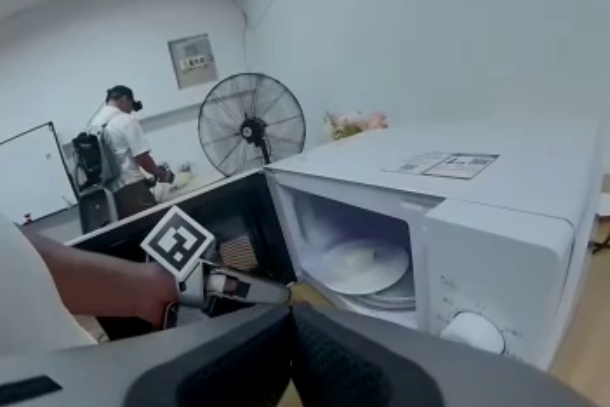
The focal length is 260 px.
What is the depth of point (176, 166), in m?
2.63
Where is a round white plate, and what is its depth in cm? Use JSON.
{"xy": [364, 265], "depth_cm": 41.1}
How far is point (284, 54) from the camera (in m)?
2.17
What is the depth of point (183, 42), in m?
2.55
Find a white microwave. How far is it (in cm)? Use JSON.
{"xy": [487, 209], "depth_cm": 13.1}
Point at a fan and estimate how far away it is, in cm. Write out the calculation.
Location: (251, 119)
Endpoints: (200, 136), (298, 104)
Apparent size = √((298 - 200)² + (136 - 104)²) = 103 px
Real size ≈ 69.6 cm
Depth = focal length × real size / apparent size = 260 × 69.6 / 103 = 175.7 cm
